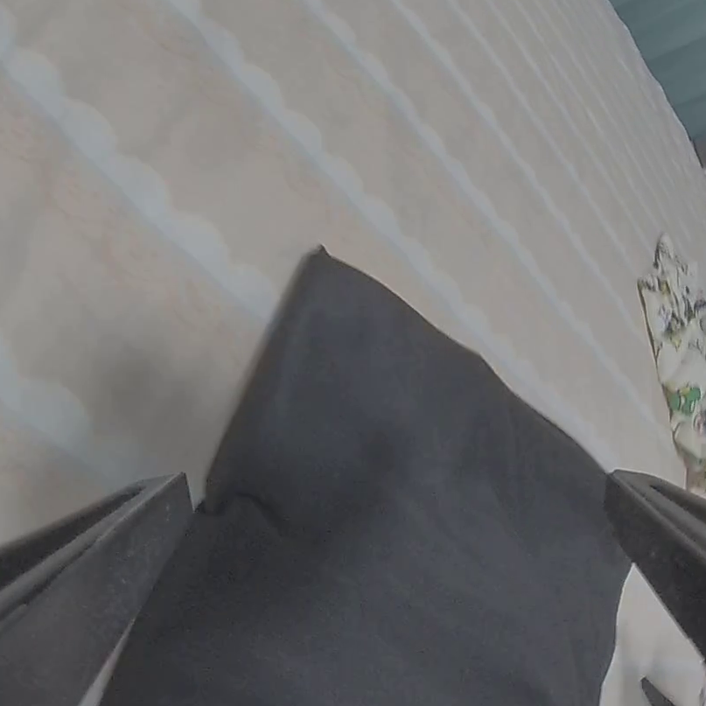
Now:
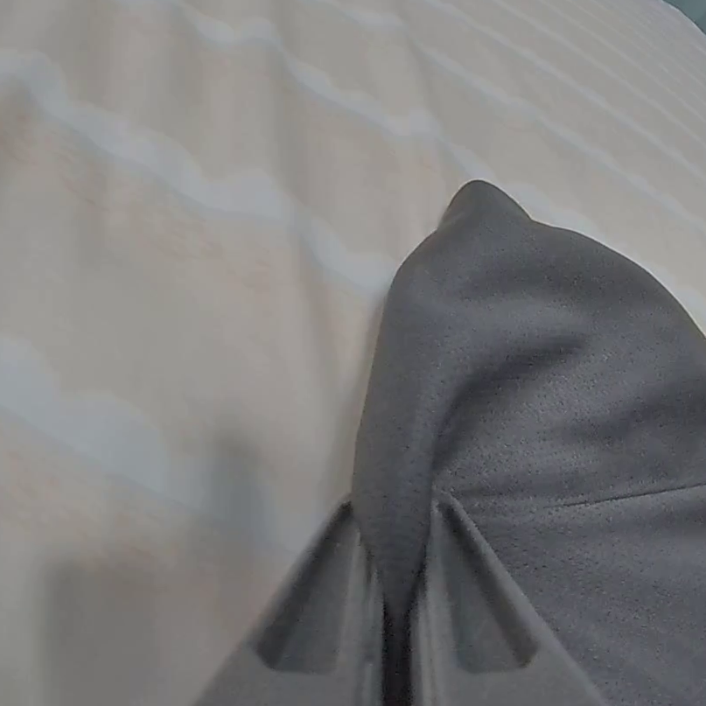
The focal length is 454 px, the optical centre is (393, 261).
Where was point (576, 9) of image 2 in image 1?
out of view
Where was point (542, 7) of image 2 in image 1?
out of view
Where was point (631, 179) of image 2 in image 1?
[322, 20]
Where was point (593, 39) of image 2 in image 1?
out of view
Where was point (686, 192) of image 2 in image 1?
[415, 79]
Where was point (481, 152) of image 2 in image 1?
out of view
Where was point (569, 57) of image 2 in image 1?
out of view
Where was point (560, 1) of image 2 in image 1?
out of view
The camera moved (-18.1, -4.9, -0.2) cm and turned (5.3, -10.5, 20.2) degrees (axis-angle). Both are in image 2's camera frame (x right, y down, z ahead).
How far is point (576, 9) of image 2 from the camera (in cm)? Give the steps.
In image 1: out of view, so can't triangulate
Depth ≈ 43.9 cm
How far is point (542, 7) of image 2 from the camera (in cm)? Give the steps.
In image 1: out of view, so can't triangulate
Depth ≈ 38.3 cm
